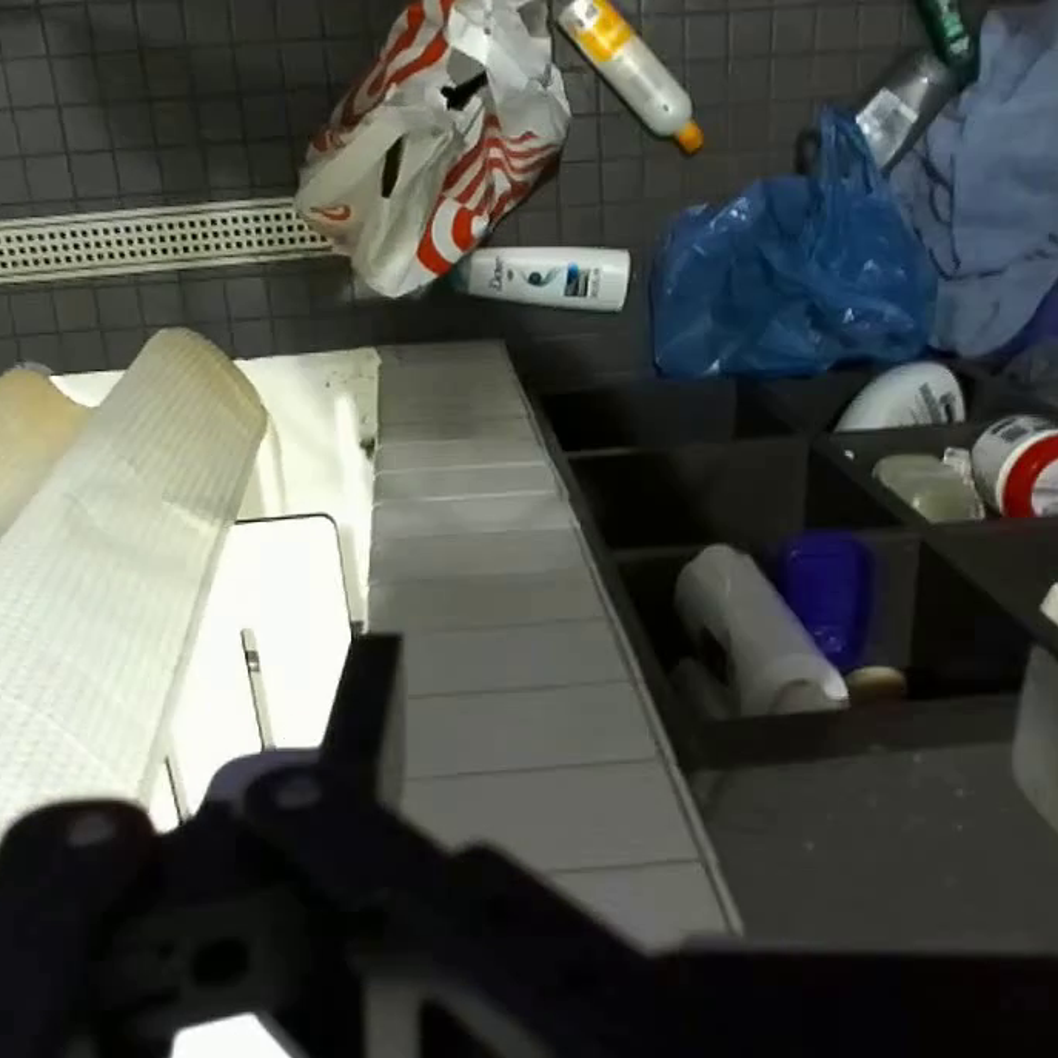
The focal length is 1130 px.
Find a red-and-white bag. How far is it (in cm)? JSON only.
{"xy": [421, 167], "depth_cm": 100.1}
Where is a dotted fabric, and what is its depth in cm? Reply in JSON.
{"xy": [10, 721], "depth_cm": 56.2}
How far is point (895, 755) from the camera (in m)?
0.555
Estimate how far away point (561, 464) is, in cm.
93.5
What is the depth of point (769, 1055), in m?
0.073
